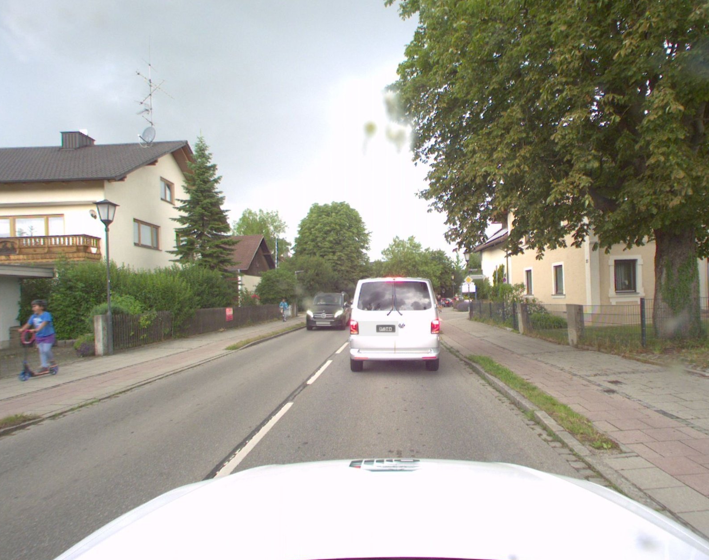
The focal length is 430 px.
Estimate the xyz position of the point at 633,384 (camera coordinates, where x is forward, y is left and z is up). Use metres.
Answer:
(6.15, -4.18, -1.55)

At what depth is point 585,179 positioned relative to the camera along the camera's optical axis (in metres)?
6.79

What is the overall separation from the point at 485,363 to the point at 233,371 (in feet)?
17.6

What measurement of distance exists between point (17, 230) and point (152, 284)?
31.8 feet

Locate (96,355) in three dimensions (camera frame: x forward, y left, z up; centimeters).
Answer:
(1208, 697, -204)

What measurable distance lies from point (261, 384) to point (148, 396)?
181 centimetres

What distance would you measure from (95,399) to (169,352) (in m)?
5.91

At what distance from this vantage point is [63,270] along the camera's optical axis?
55.1 ft

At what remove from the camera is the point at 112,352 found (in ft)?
40.4

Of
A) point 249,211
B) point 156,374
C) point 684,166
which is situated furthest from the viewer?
point 249,211

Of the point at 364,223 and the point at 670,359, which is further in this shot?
the point at 364,223

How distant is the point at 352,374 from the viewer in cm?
858

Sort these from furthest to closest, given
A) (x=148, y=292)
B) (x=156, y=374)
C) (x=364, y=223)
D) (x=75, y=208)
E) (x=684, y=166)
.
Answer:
1. (x=364, y=223)
2. (x=75, y=208)
3. (x=148, y=292)
4. (x=156, y=374)
5. (x=684, y=166)

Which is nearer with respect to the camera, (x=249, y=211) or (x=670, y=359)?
(x=670, y=359)

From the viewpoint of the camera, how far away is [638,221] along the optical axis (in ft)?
31.9

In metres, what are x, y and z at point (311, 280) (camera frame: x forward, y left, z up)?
(42.83, 4.13, -0.15)

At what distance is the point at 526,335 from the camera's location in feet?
48.9

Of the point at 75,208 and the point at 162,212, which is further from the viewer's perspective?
the point at 162,212

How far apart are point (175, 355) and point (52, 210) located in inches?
507

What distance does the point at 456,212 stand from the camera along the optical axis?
35.3 ft

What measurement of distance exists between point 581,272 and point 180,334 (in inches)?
644

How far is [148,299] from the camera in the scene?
52.8ft

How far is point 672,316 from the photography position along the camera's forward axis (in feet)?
30.4
